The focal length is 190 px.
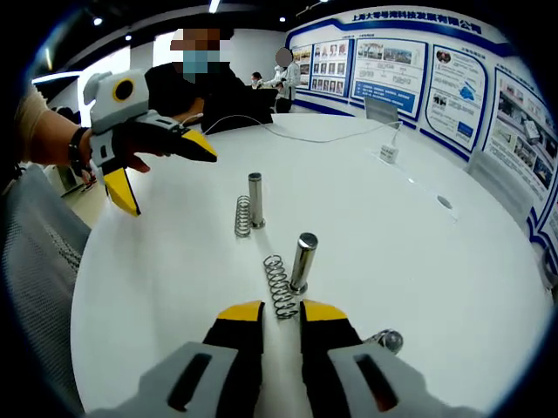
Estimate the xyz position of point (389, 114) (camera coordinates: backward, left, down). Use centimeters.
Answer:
(-123.2, -93.2, -88.2)

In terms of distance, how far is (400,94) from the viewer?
1503mm

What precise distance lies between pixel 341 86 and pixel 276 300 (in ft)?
10.62

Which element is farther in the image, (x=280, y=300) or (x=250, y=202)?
(x=250, y=202)

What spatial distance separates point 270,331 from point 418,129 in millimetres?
2339

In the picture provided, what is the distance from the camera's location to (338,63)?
6.991 ft

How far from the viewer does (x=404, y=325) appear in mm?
107

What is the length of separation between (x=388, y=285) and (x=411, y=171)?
338 millimetres

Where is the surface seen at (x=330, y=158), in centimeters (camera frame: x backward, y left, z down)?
(-33.9, -9.4, -11.0)

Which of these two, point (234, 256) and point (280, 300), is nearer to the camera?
point (280, 300)

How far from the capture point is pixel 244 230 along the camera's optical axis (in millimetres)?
182

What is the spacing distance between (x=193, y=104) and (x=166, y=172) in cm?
45.1

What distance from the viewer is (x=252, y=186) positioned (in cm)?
15.6

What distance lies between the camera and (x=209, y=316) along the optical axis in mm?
114

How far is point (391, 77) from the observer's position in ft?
4.89

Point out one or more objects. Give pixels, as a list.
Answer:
- coiled wire spring (277,286)

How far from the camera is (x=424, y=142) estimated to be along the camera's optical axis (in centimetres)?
149.0
